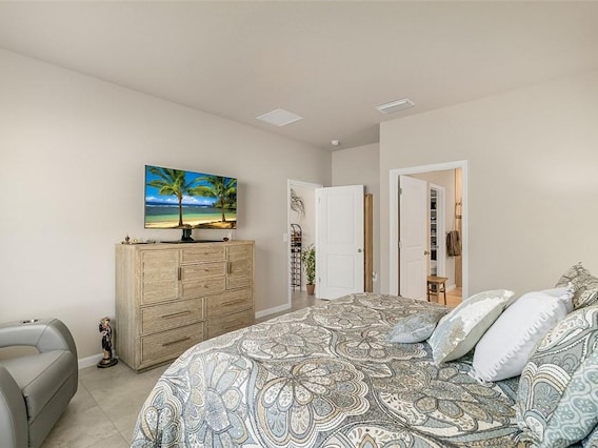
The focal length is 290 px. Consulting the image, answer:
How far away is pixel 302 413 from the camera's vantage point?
1003mm

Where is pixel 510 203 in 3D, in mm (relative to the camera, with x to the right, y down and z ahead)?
(2289, -225, 3254)

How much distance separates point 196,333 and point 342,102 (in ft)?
9.94

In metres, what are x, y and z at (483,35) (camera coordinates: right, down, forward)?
(1.38, -1.42, 2.23)

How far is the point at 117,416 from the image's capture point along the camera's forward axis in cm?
199

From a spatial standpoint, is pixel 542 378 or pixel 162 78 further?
pixel 162 78

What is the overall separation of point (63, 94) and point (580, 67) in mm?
4771

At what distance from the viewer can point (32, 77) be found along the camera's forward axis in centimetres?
242

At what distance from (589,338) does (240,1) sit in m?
2.34

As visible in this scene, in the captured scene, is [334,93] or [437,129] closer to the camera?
[334,93]

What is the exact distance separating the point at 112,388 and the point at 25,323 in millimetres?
846

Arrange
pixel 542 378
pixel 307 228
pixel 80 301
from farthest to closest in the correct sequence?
pixel 307 228 > pixel 80 301 > pixel 542 378

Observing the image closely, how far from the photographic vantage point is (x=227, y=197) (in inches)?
146

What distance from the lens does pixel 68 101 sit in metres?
2.60

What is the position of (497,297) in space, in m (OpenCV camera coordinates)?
(0.94, 0.35, 1.42)

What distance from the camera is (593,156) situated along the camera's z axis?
2842 mm

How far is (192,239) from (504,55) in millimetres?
3485

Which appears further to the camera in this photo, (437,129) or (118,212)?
(437,129)

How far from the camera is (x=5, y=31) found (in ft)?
6.77

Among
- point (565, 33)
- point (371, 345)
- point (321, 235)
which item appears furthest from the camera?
point (321, 235)

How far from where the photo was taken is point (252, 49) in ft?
7.71

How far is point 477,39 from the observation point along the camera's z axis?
7.48 feet

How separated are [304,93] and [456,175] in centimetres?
481
